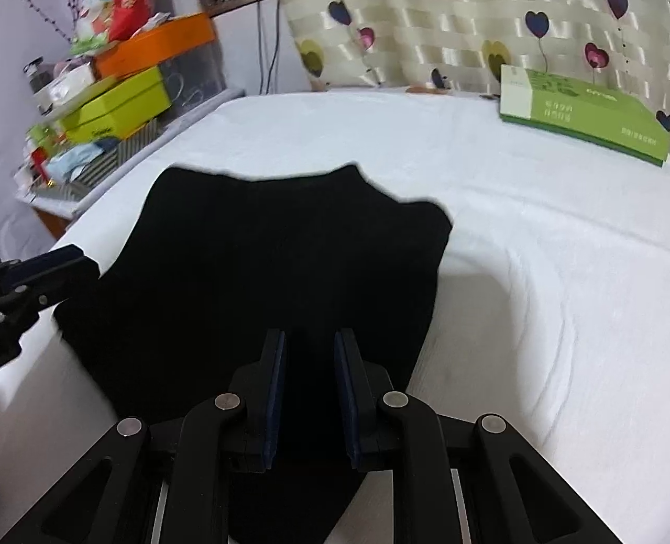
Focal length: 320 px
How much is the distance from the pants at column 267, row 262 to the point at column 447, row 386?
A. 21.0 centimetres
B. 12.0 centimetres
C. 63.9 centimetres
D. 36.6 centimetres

B

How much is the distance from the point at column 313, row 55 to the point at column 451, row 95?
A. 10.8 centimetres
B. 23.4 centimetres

B

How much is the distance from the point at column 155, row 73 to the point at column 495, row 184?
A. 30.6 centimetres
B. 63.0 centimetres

B

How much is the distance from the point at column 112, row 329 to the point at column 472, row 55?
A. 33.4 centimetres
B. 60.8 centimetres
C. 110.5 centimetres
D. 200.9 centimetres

B

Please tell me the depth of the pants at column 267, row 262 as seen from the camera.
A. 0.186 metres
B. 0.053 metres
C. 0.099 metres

A

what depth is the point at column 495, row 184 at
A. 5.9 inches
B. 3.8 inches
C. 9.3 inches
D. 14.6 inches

C

